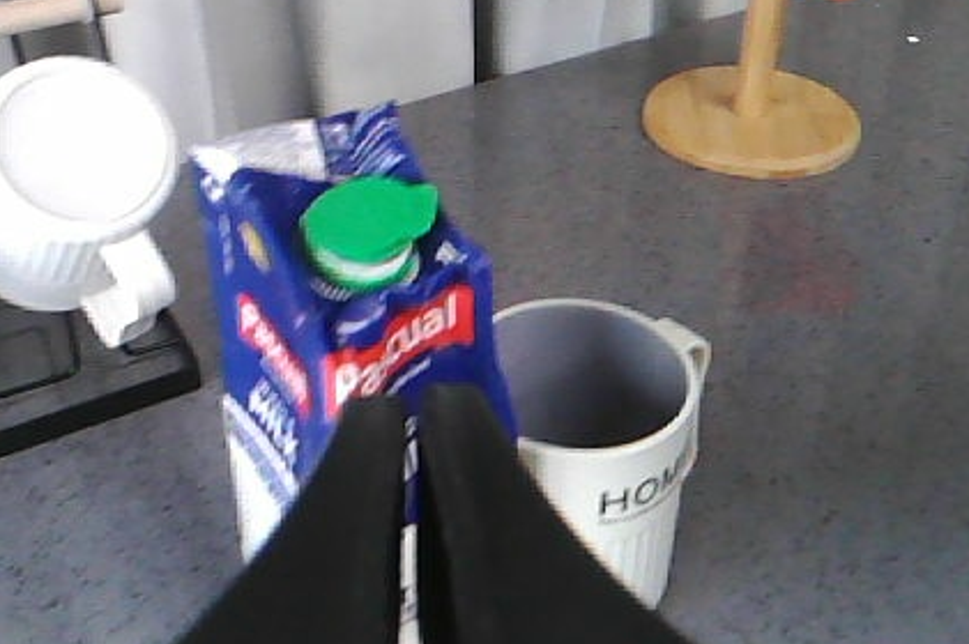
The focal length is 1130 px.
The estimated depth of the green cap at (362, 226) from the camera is 290 mm.
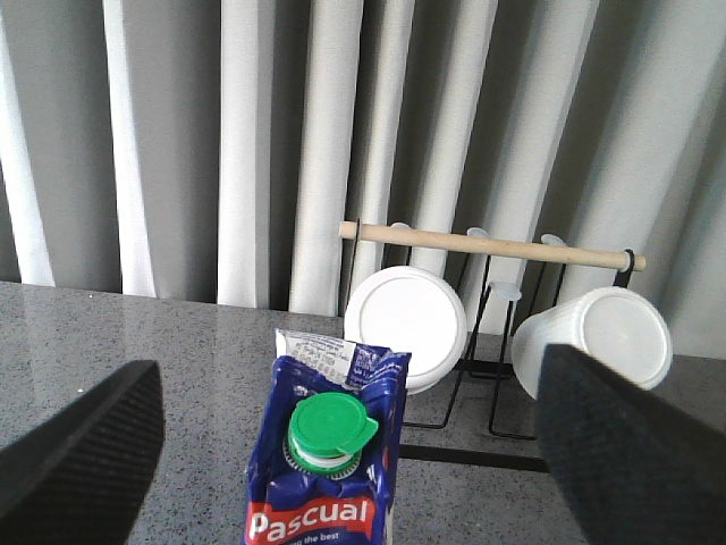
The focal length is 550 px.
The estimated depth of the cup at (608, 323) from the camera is 393 mm.
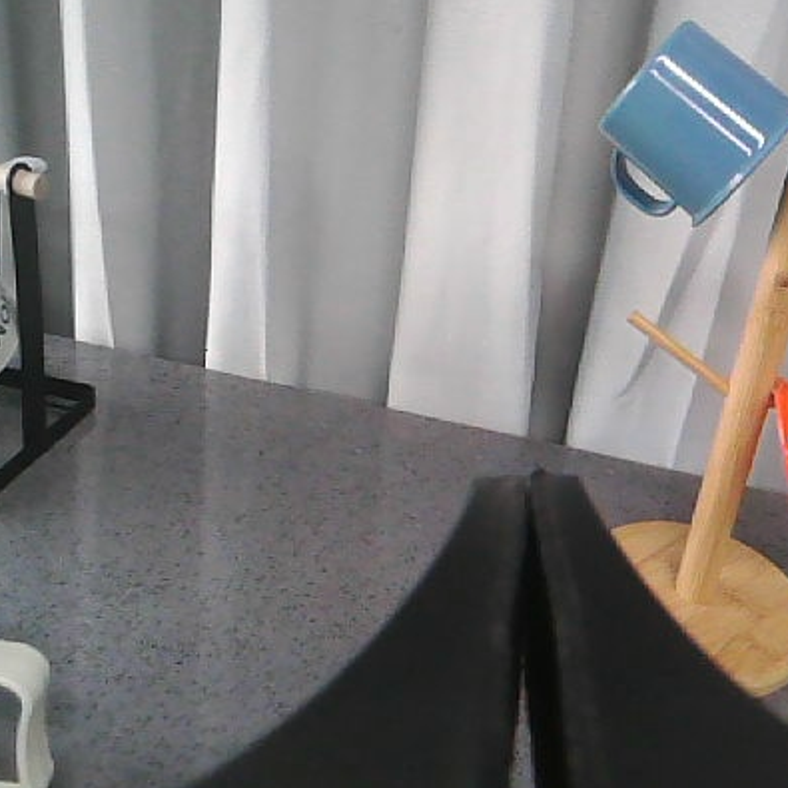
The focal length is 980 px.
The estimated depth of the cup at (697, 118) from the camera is 430 mm.
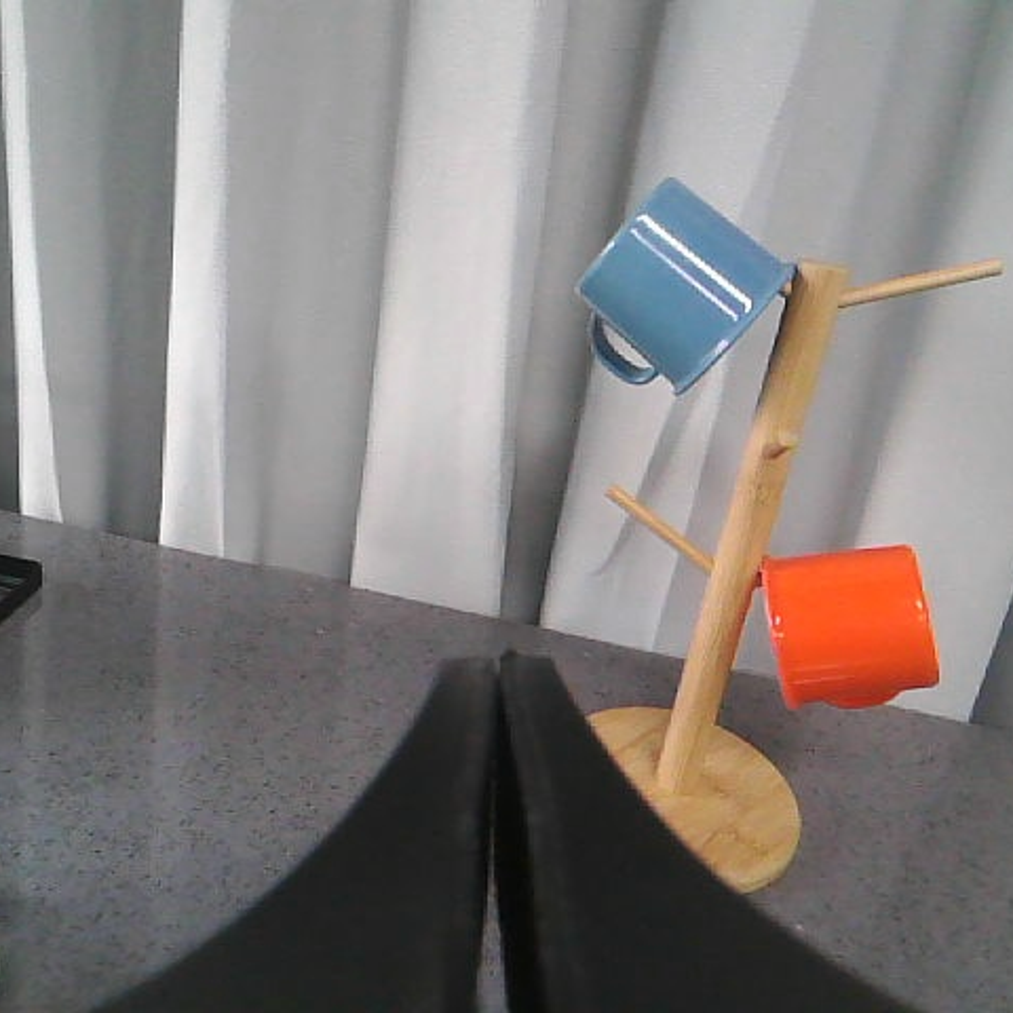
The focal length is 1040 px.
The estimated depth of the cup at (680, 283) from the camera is 430 mm.
